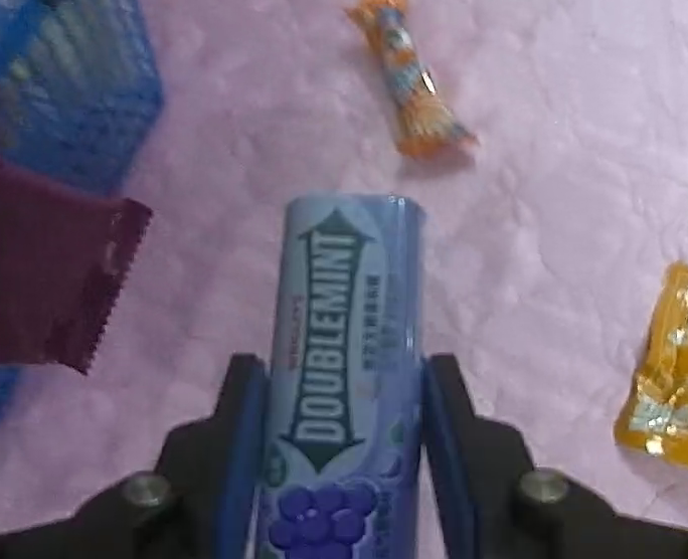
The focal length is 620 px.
what depth is the blue Doublemint tub seen at (345, 395) at
[mm] A rough figure will do.
Answer:
104
Which of these two is further from the camera: pixel (678, 519), the orange wrapped bar seen at (410, 78)?
Answer:
orange wrapped bar seen at (410, 78)
Estimate the camera's range to pixel (465, 466). [mm] A rough figure will do.
Answer:
87
Distance of the purple packet seen at (28, 285) from camera < 300 mm? Yes or no?
Answer:
yes
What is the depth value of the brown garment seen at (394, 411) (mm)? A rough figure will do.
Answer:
brown garment not found
